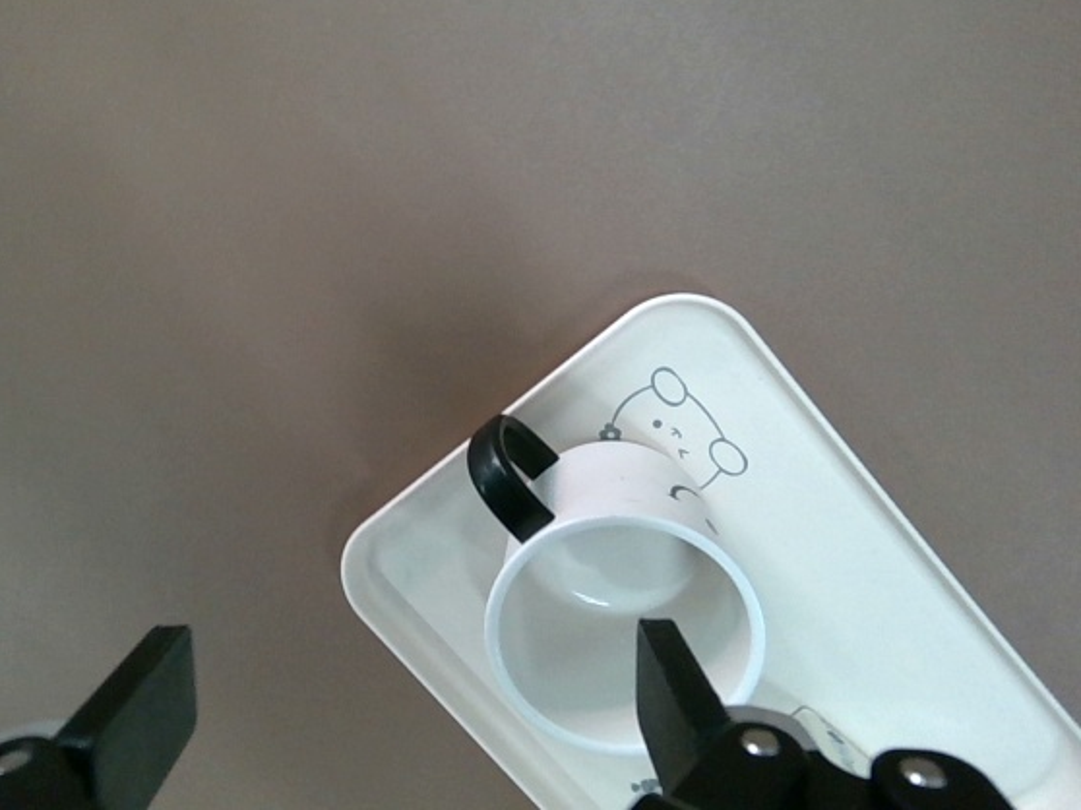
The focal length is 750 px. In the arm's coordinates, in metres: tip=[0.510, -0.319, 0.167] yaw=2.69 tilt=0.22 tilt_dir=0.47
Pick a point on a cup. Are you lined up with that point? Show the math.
Cup: pixel (613, 547)
Going straight down, the gripper lands at: (480, 440)
Error right in the picture ≈ 0.053 m
Error up in the picture ≈ -0.071 m
Picture right, in the arm's axes = (cos(yaw), sin(yaw)) = (cos(2.69), sin(2.69)) = (-0.900, 0.436)
Picture up, in the arm's axes = (-sin(yaw), cos(yaw)) = (-0.436, -0.900)
Move = error right * picture right + error up * picture up = 0.053 * (-0.900, 0.436) + (-0.071) * (-0.436, -0.900) = (-0.017, 0.087) m
Goal = tip + move = (0.510, -0.319) + (-0.017, 0.087) = (0.493, -0.232) m
Length of the move = sqrt((-0.017)^2 + 0.087^2) = 0.089 m
Lined up (within 0.02 m)? 0.089 >= 0.02, so no
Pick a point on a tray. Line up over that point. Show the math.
Tray: pixel (884, 655)
Going straight down, the gripper lands at: (480, 440)
Error right in the picture ≈ 0.176 m
Error up in the picture ≈ -0.120 m
Picture right, in the arm's axes = (cos(yaw), sin(yaw)) = (cos(2.69), sin(2.69)) = (-0.900, 0.436)
Picture up, in the arm's axes = (-sin(yaw), cos(yaw)) = (-0.436, -0.900)
Move = error right * picture right + error up * picture up = 0.176 * (-0.900, 0.436) + (-0.120) * (-0.436, -0.900) = (-0.106, 0.185) m
Goal = tip + move = (0.510, -0.319) + (-0.106, 0.185) = (0.404, -0.134) m
Length of the move = sqrt((-0.106)^2 + 0.185^2) = 0.213 m
Lined up to begin with (within 0.02 m)? 0.213 >= 0.02, so no
